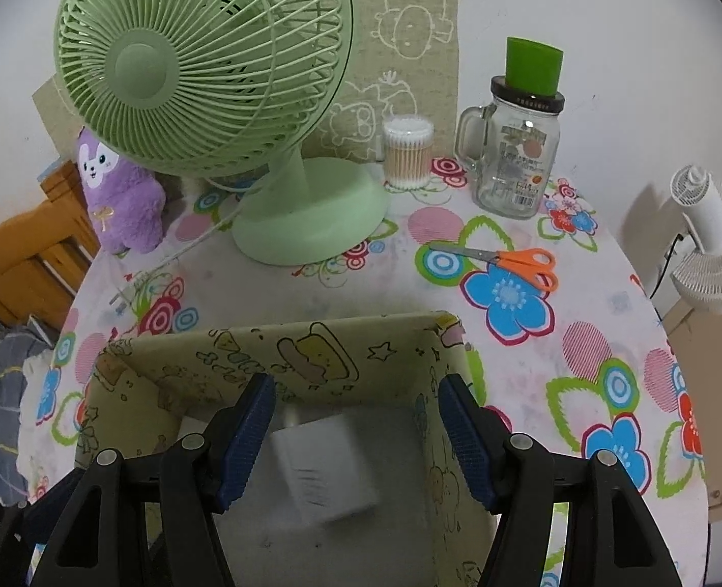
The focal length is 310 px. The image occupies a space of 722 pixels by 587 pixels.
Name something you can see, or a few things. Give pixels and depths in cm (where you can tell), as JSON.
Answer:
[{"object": "cotton swab tub", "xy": [408, 154], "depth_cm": 31.0}, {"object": "blurred white block", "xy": [325, 469], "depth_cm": 17.1}, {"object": "green lid", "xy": [533, 67], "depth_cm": 18.1}, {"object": "box", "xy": [307, 353], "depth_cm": 14.2}, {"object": "green desk fan", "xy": [303, 215], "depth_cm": 30.0}, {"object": "white fan", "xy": [714, 245]}]

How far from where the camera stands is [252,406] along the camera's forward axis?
0.303 ft

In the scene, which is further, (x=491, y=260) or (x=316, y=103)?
(x=491, y=260)

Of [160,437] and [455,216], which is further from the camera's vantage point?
[455,216]

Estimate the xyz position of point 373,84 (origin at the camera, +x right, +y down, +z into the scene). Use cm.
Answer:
(1.5, -25.0, 31.4)

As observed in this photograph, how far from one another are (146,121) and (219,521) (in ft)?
0.85

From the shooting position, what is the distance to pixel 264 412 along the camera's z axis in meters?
0.10

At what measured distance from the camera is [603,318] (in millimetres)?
222

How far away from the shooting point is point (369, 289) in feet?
0.87

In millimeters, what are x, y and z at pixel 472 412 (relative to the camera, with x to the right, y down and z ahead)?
(33, 35, 83)

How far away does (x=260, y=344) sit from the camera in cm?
13.8

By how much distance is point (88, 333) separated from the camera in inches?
10.50

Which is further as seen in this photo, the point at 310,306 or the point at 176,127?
the point at 310,306

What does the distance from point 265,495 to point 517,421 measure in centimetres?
17.6

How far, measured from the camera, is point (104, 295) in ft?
0.99

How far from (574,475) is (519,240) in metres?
0.27

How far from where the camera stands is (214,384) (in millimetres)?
162
